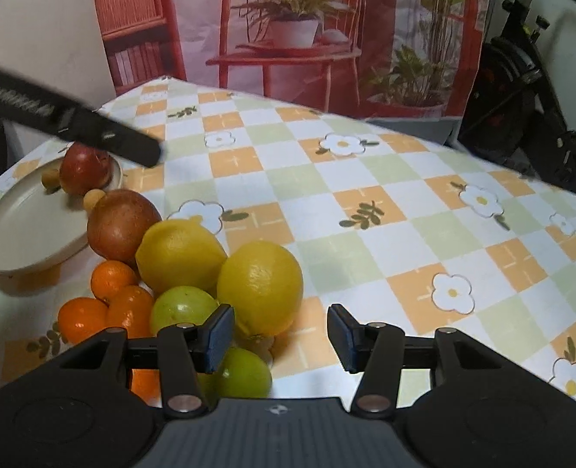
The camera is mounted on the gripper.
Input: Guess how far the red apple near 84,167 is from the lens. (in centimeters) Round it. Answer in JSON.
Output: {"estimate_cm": 28}
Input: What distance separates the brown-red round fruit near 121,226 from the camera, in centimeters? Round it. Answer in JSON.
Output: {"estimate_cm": 22}
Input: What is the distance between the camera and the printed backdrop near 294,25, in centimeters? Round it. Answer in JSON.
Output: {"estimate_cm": 76}
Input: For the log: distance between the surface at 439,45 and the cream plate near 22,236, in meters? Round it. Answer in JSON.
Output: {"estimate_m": 1.20}
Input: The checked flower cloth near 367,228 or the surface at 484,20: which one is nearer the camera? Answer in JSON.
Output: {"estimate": "checked flower cloth near 367,228"}
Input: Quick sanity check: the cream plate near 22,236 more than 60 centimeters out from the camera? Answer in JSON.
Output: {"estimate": false}
